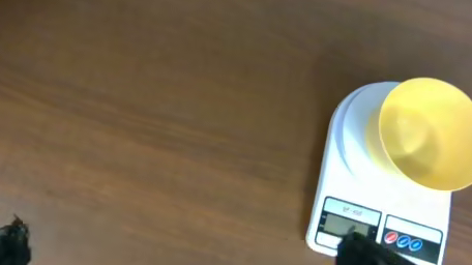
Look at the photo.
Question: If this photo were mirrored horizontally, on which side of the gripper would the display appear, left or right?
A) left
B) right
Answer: A

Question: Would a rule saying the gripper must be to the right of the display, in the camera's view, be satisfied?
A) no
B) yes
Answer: A

